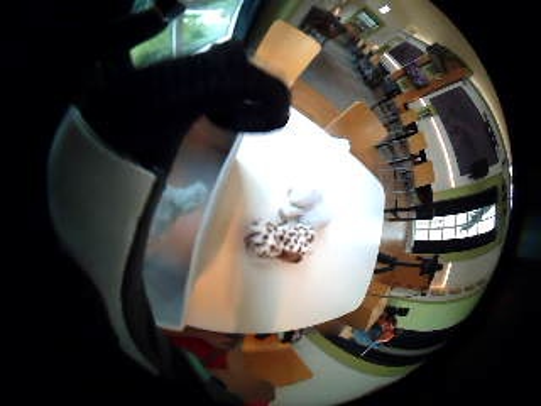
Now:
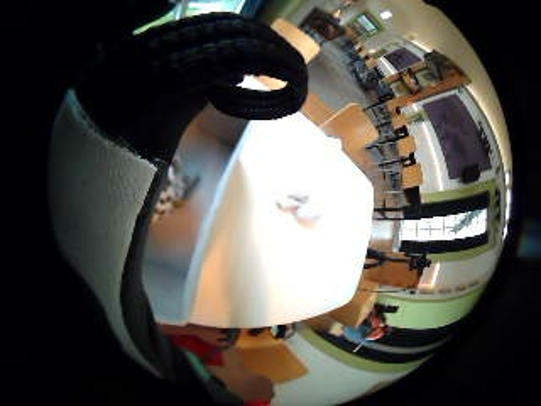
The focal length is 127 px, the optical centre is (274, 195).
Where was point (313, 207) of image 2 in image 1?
[320, 212]
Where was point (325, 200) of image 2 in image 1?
[332, 203]
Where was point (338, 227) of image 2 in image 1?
[347, 230]
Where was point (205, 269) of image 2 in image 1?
[210, 274]
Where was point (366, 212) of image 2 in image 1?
[376, 213]
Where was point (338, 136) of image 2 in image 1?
[345, 136]
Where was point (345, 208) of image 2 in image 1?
[354, 211]
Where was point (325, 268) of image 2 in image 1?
[333, 272]
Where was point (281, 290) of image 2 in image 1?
[287, 295]
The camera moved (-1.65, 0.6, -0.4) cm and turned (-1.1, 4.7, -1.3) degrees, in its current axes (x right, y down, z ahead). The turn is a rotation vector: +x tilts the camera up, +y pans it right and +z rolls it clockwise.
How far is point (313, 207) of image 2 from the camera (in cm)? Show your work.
Same point in image 1: (320, 212)
Lens distortion: small
With the camera's turn undone = (320, 212) rotated by (1.1, -4.7, 1.3) degrees = (308, 210)
Parallax in x = 308 − 313 = -5 px, too small to triangulate
Depth by eye ≈ 36.9 cm
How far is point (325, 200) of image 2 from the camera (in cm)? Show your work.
Same point in image 1: (332, 203)
Lens distortion: small
With the camera's turn undone = (332, 203) rotated by (1.1, -4.7, 1.3) degrees = (320, 201)
Parallax in x = 320 − 325 = -5 px, too small to triangulate
Depth by eye ≈ 45.4 cm
